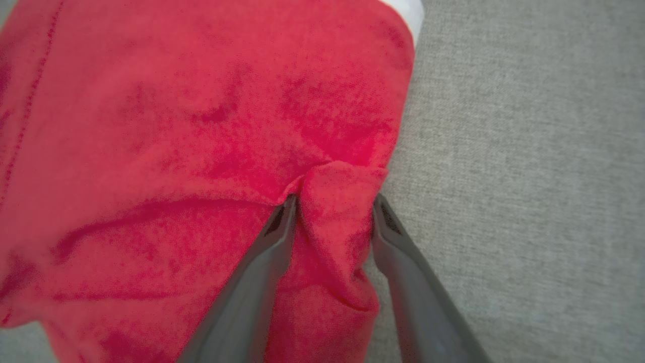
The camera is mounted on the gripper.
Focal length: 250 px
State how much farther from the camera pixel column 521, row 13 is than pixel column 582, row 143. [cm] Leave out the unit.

2.1

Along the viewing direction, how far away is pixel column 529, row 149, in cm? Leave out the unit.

10.0

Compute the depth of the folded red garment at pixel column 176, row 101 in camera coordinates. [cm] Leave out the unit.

11.3

